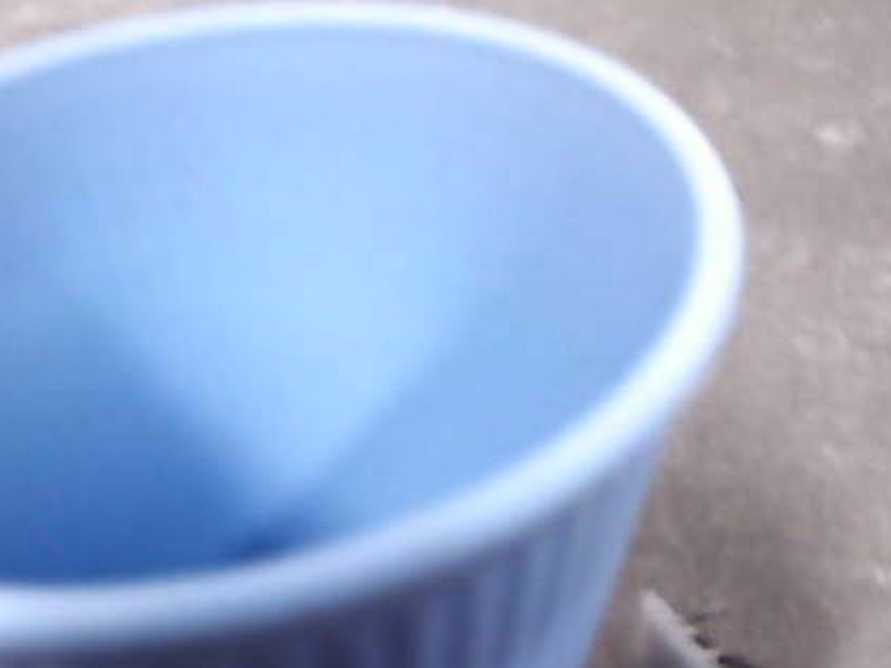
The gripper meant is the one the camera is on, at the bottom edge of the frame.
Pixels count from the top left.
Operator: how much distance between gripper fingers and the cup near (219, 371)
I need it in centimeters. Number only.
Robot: 4
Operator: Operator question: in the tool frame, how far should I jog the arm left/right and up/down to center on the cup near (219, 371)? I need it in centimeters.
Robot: left by 1; up by 4
